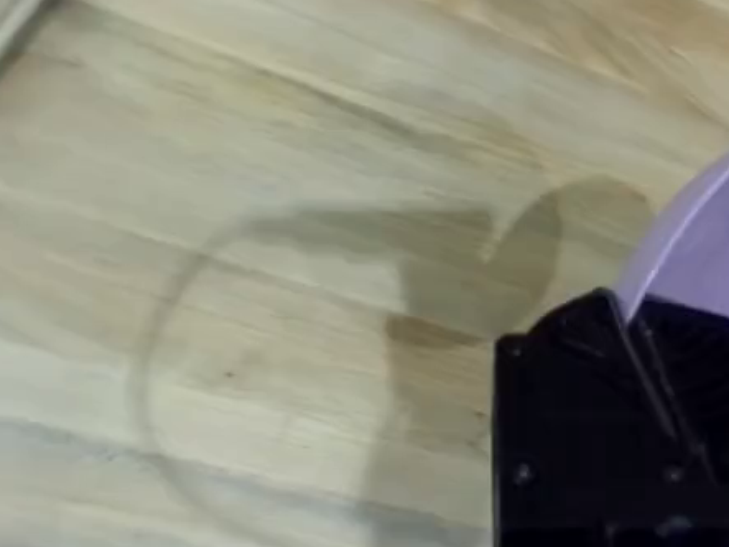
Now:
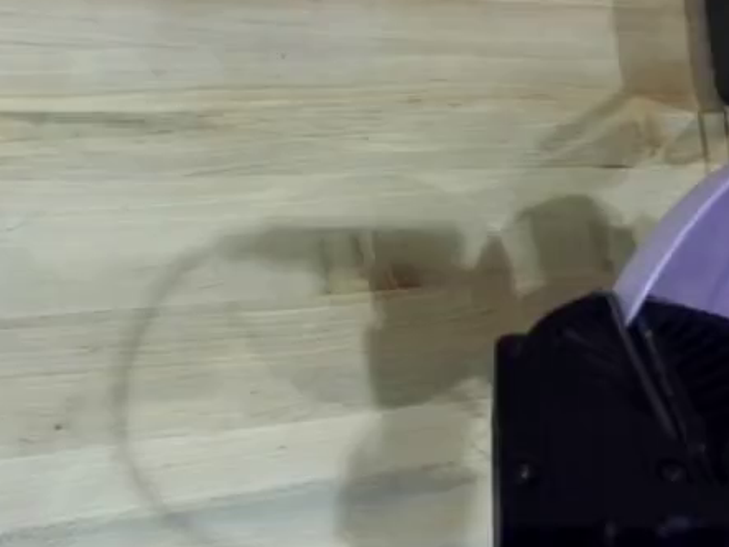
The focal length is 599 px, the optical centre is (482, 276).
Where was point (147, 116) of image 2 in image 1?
[413, 128]
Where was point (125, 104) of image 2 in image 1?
[400, 112]
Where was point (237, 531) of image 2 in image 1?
[343, 527]
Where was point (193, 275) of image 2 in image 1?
[396, 281]
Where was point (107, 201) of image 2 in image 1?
[352, 190]
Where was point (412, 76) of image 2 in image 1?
[646, 174]
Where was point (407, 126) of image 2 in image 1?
[626, 216]
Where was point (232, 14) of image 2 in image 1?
[516, 66]
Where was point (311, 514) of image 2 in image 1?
[411, 539]
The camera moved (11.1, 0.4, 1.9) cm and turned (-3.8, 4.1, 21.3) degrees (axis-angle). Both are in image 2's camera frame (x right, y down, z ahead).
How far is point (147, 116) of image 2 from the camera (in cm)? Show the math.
In image 1: (413, 128)
Lens distortion: small
With the camera's turn undone = (413, 128) rotated by (3.8, -4.1, -21.3) degrees = (310, 128)
Disparity in x = 310 − 147 = 163 px
Pixels from centre = 310 − 482 = -172 px
Depth = (focal length × move right − pixels from centre × move ahead) ÷ disparity = (599 × 11.1 − (-172) × 1.9) ÷ 163 = (6648.9 − (-326.8)) ÷ 163 = 6975.7 ÷ 163 = 42.8 cm
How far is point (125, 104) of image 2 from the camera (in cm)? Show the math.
In image 1: (400, 112)
Lens distortion: small
With the camera's turn undone = (400, 112) rotated by (3.8, -4.1, -21.3) degrees = (291, 117)
Disparity in x = 291 − 125 = 166 px
Pixels from centre = 291 − 482 = -191 px
Depth = (focal length × move right − pixels from centre × move ahead) ÷ disparity = (599 × 11.1 − (-191) × 1.9) ÷ 166 = (6648.9 − (-362.9)) ÷ 166 = 7011.8 ÷ 166 = 42.2 cm
